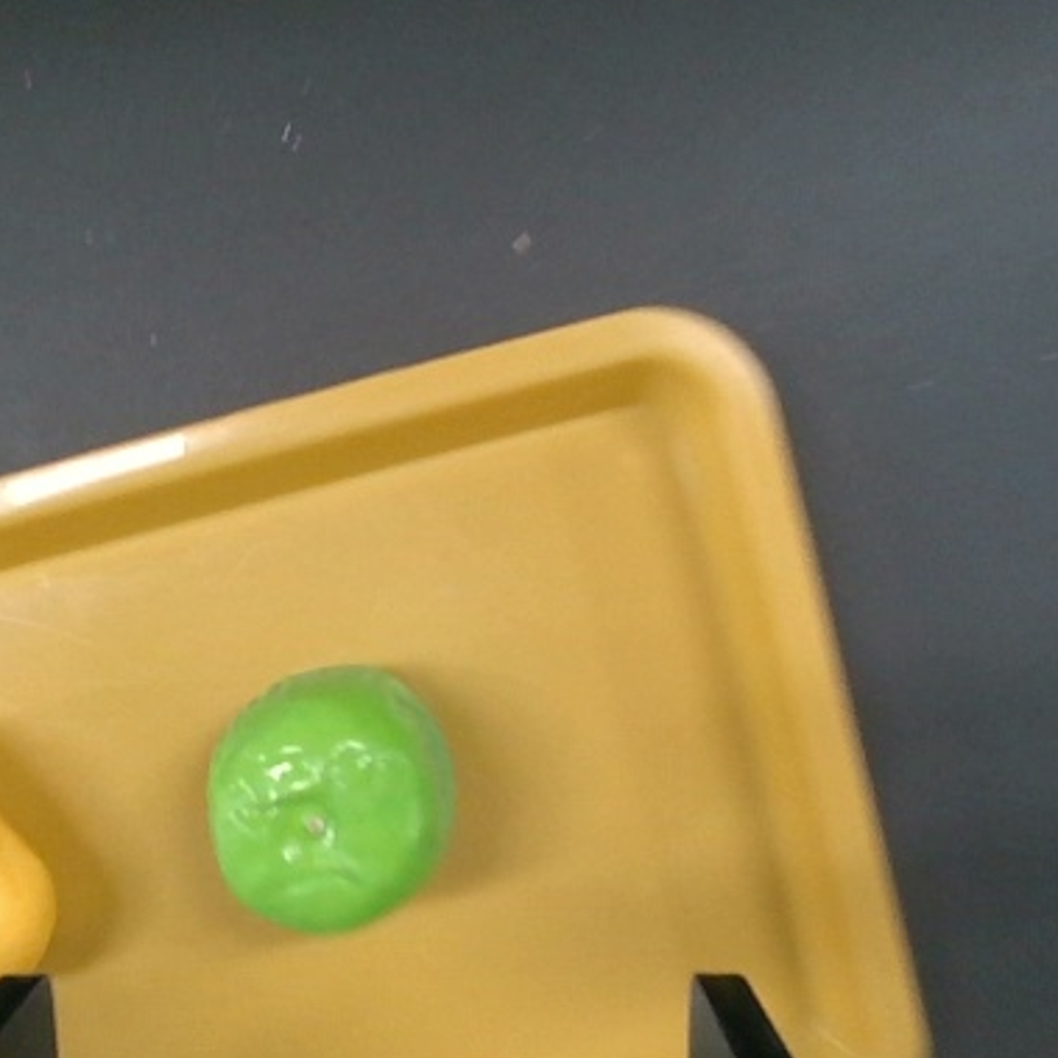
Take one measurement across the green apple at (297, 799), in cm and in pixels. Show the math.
Actual size ≈ 6.4 cm
Edges: (210, 799), (453, 799)
Size in the image = 453 - 210 = 243 px
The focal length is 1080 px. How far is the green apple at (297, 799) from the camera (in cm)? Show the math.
Depth = focal length · actual size / size in the image = 1080 · 6.4 / 243 = 28.4 cm
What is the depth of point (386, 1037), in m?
0.347
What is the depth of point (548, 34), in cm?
33.4
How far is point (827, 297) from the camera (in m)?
0.337
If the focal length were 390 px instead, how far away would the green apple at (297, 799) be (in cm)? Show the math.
Depth = focal length · actual size / size in the image = 390 · 6.4 / 243 = 10.3 cm
